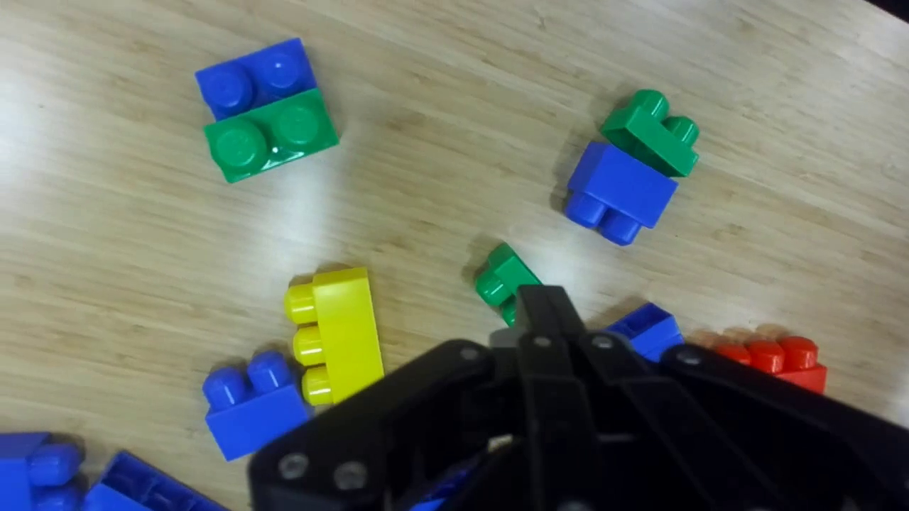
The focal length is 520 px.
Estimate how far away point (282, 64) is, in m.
0.283
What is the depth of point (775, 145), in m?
0.409
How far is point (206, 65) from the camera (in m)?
0.325
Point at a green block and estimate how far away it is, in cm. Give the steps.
Position in the image: (513, 273)
Opposite edges: (486, 303), (525, 264)
Size in the image = √((525 - 486)² + (303 - 264)²) = 55 px
Physical size ≈ 3.9 cm
Depth = focal length · physical size / size in the image = 520 · 3.9 / 55 = 36.9 cm
